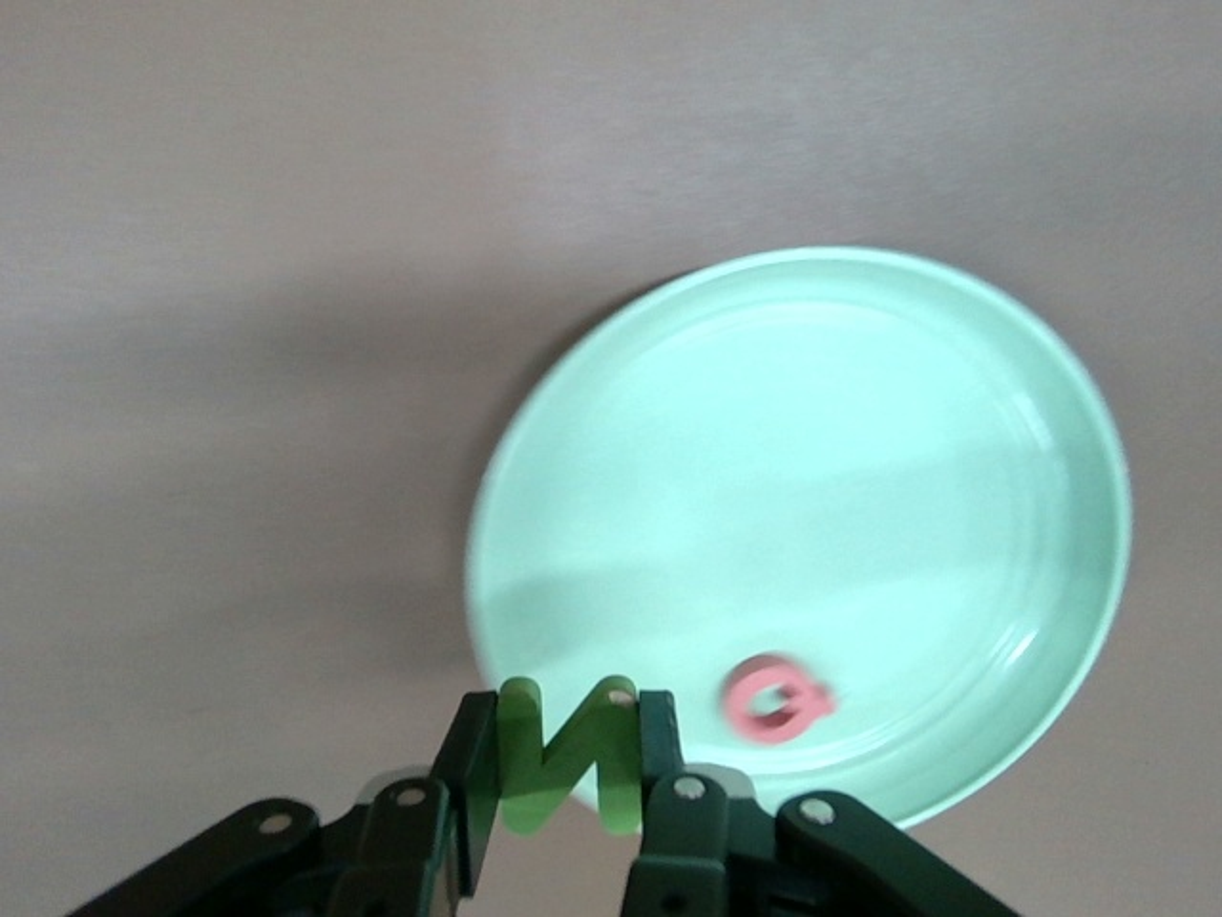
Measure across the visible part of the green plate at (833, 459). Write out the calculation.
Real span: about 19.3 cm
Edges: (519, 411), (1107, 628)
Span in pixels = sqrt((1107 - 519)^2 + (628 - 411)^2) = 627 px
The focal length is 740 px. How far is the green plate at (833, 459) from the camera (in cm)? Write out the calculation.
Distance from the camera = focal length * real span / span in pixels = 740 * 19.3 / 627 = 22.8 cm
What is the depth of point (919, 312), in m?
0.21
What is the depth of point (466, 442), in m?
0.23
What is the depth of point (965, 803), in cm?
27.8
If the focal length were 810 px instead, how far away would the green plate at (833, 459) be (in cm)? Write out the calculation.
Distance from the camera = focal length * real span / span in pixels = 810 * 19.3 / 627 = 24.9 cm
